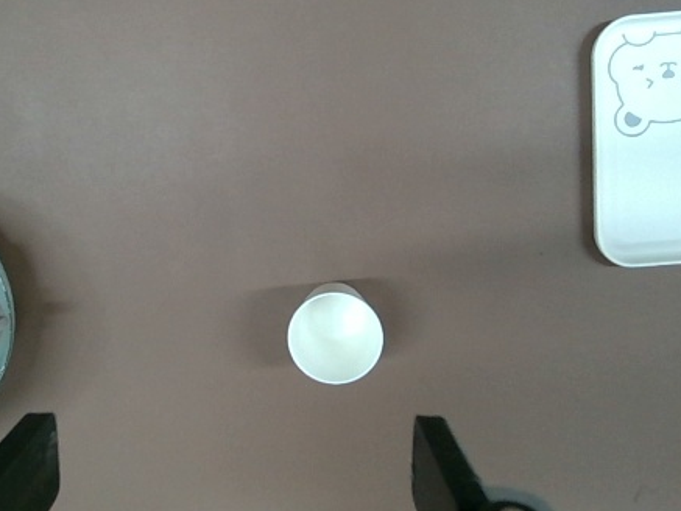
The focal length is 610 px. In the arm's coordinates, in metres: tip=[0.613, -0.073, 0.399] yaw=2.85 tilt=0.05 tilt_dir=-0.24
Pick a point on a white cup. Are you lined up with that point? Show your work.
White cup: at (335, 331)
Where the gripper would land: (285, 247)
Gap right in the image ≈ 0.043 m
Gap up in the image ≈ -0.064 m
Image right, in the arm's axes = (cos(yaw), sin(yaw)) = (cos(2.85), sin(2.85)) = (-0.958, 0.287)
Image up, in the arm's axes = (-sin(yaw), cos(yaw)) = (-0.287, -0.958)
Move = gap right × image right + gap up × image up = 0.043 × (-0.958, 0.287) + (-0.064) × (-0.287, -0.958) = (-0.023, 0.074) m
New position = tip + move = (0.613, -0.073) + (-0.023, 0.074) = (0.590, 0.001) m
Distance to move = √((-0.023)² + 0.074²) = 0.077 m
Lined up (within 0.02 m)? 0.077 ≥ 0.02, so no
